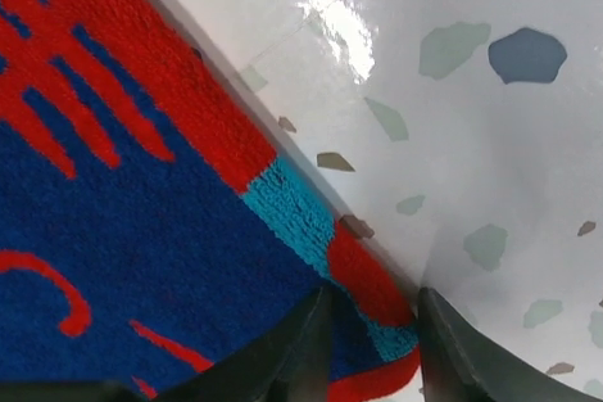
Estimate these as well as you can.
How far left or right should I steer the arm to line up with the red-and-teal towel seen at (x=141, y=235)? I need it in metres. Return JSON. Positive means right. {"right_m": -0.069}
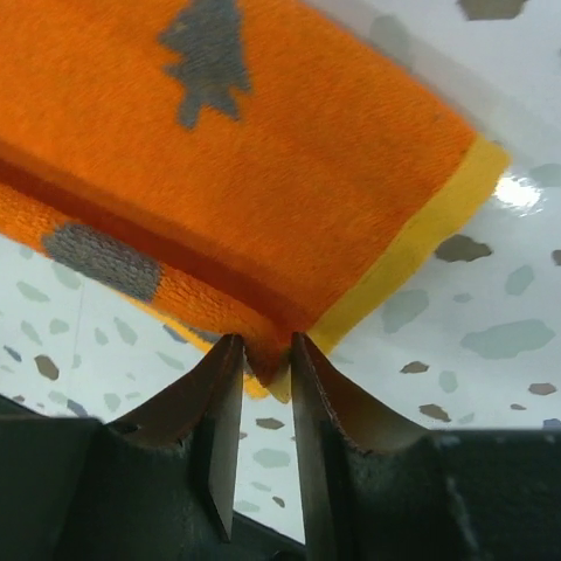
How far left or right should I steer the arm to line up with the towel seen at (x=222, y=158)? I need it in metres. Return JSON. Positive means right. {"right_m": -0.012}
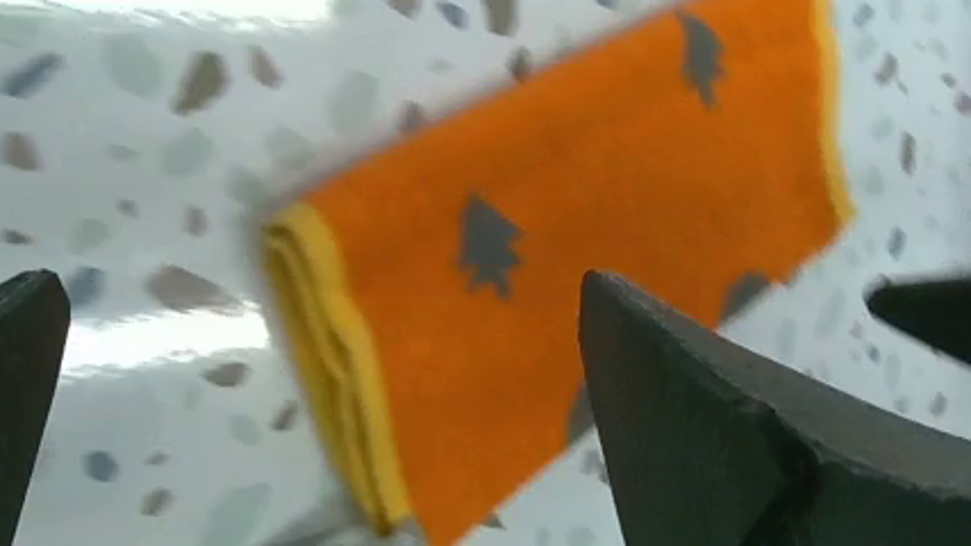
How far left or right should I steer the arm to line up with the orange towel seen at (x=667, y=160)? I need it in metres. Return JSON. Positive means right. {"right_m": 0.122}
